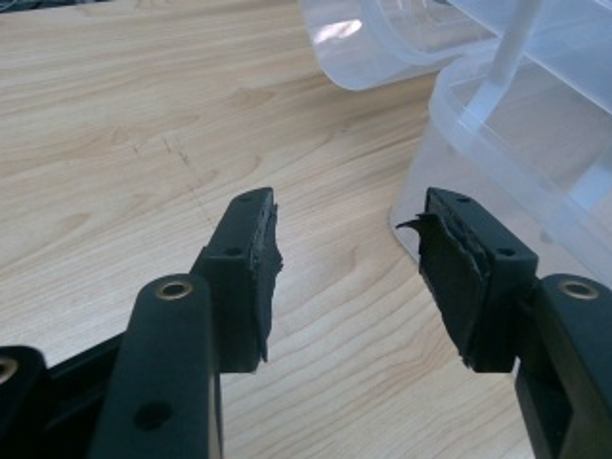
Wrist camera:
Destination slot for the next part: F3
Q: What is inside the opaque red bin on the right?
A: The bin on the right isn't opaque red; it's clear, see-through plastic.
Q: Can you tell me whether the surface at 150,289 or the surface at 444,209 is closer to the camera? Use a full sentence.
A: Looking at the surface at 150,289 and the surface at 444,209, the camera sits closer to the surface at 150,289.
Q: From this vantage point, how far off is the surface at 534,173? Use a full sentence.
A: The range from the camera to the surface at 534,173 is 16.7 cm.
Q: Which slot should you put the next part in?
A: Slot F3
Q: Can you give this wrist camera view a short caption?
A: Black gripper beside plastic bins on wood
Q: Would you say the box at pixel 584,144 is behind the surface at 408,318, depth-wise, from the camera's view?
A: yes
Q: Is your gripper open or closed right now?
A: It's open
